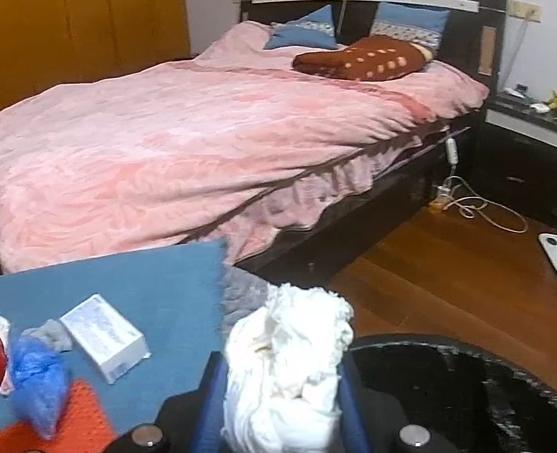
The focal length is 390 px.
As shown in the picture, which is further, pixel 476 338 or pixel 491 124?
pixel 491 124

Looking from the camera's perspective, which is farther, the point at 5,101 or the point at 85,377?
the point at 5,101

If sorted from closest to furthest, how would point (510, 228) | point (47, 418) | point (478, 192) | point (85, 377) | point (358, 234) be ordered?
point (47, 418)
point (85, 377)
point (358, 234)
point (510, 228)
point (478, 192)

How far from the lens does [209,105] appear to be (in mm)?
1152

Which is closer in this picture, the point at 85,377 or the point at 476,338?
the point at 85,377

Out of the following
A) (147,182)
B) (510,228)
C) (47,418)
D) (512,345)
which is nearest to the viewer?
(47,418)

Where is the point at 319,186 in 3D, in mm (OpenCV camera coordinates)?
(109, -109, 1039)

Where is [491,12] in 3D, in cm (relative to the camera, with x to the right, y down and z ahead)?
(104.3, -110.3, 149.5)

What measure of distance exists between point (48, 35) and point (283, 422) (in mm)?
3390

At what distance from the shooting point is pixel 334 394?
98 millimetres

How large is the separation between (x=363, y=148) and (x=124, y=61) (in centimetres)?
279.9

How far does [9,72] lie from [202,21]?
1.746 meters

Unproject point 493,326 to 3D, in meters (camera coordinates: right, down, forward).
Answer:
(0.653, 0.287, 1.009)

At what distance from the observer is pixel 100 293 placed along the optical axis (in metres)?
0.465

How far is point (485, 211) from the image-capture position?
5.089ft

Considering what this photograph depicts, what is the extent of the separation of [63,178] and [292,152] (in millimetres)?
538

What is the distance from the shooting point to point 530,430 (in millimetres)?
290

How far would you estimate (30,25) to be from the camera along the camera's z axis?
2.270 meters

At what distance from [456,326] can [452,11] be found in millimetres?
1576

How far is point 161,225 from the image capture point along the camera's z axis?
727mm

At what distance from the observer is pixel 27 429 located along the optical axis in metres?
0.276

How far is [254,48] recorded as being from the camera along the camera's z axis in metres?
2.172

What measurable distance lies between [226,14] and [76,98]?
1.899 metres
